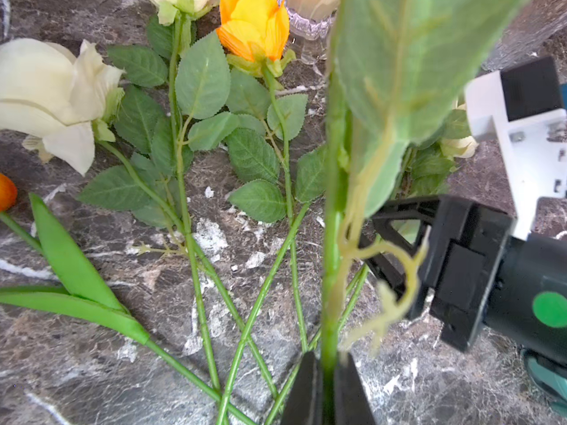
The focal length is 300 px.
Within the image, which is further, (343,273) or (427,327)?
(427,327)

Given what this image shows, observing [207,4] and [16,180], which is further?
[207,4]

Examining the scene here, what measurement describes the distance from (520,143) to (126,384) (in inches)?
12.05

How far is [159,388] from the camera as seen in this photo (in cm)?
25.4

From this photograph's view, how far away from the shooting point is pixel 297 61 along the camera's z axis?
1.029ft

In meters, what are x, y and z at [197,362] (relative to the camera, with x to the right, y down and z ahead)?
(-0.066, 0.112, 0.260)

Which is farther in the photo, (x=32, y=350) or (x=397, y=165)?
(x=32, y=350)

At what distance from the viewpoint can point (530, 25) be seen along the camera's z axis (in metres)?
0.293

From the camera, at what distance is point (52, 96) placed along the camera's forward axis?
0.220 meters

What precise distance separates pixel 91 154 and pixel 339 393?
0.222 m

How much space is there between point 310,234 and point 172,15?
0.699 ft

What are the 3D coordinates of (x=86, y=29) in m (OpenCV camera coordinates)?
(-0.165, -0.148, 0.278)

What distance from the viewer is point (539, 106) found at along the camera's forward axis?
0.136 meters

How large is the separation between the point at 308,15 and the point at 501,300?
272 mm

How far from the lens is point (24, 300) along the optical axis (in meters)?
0.241

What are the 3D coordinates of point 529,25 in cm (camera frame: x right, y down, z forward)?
(27.9, -19.8, 29.3)

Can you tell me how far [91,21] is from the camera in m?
0.280

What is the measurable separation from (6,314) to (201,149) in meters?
0.170

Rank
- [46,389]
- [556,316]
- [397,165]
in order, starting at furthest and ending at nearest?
1. [46,389]
2. [556,316]
3. [397,165]

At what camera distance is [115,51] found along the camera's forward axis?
279 millimetres

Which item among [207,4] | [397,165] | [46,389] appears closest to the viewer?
[397,165]

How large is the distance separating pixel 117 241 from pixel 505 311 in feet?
0.884

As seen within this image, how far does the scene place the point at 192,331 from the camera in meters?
0.263
